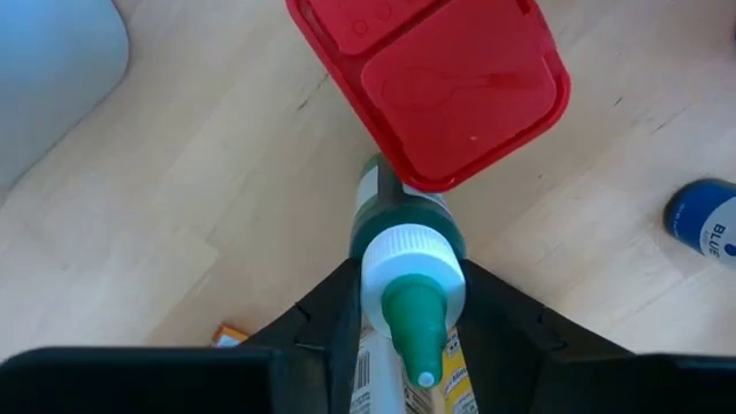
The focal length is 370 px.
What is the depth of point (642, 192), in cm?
18.3
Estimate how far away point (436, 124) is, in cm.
8.9
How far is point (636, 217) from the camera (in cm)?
18.7
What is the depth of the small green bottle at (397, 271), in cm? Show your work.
Physical span ≈ 2.3 cm
Edge pixels: (361, 271), (461, 271)
Span in pixels = 461 - 361 = 100 px
Depth = focal length * physical span / span in pixels = 370 * 2.3 / 100 = 8.5 cm
